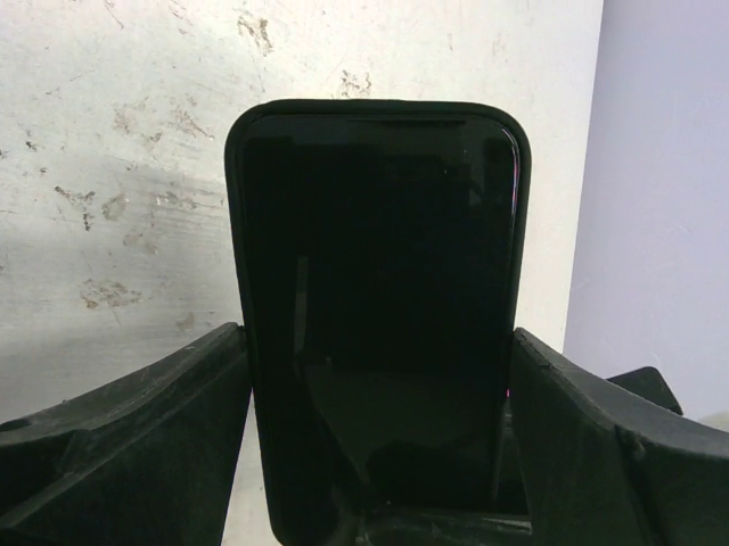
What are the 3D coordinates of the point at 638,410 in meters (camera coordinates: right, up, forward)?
(0.047, -0.023, 0.081)

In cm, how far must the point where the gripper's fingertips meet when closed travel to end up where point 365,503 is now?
5.2

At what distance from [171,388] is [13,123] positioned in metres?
0.120

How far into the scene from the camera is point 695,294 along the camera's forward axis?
0.644 m

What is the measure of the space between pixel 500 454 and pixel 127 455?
0.107m

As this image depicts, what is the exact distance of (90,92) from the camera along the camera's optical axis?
17.7 centimetres

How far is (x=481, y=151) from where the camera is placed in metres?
0.116

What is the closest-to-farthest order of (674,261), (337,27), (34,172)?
(34,172), (337,27), (674,261)

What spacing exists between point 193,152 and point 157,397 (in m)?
0.143

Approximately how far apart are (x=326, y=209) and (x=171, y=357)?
4.9 centimetres

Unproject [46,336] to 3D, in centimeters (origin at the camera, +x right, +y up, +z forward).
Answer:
(-10.8, -2.2, 17.3)

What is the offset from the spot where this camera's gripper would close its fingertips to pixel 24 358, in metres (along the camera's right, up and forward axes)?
(-0.116, -0.010, 0.019)

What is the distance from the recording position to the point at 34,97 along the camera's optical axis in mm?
164

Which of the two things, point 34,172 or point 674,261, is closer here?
point 34,172

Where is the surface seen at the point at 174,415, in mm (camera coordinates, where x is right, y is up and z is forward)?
(-36, -28, 96)

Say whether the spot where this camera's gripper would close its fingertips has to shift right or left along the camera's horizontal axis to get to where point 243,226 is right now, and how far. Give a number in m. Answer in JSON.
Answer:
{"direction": "left", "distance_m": 0.034}

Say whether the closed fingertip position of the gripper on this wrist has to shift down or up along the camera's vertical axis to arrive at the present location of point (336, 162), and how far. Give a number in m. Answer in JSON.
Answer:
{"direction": "up", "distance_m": 0.045}

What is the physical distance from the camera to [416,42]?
0.330 m

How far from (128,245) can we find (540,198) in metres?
0.469

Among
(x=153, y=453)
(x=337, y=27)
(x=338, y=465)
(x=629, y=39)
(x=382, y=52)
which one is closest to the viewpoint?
(x=153, y=453)

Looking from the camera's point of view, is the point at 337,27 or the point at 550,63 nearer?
the point at 337,27

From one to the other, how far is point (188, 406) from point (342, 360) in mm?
44

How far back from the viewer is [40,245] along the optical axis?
169mm

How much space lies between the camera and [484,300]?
0.128m

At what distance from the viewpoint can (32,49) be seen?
16.3 centimetres

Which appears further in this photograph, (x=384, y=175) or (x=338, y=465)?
(x=338, y=465)

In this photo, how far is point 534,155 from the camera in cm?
52.7
